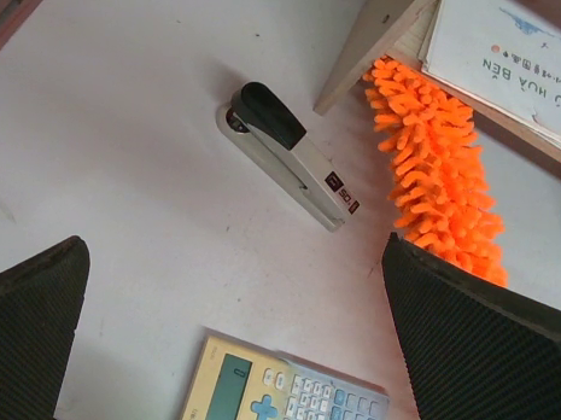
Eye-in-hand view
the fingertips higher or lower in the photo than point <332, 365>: higher
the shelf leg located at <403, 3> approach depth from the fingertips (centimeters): 24.5
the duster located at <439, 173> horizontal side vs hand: right
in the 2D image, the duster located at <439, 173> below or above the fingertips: above
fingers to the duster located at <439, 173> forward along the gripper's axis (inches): 6.0
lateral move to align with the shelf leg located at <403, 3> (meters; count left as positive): -0.122
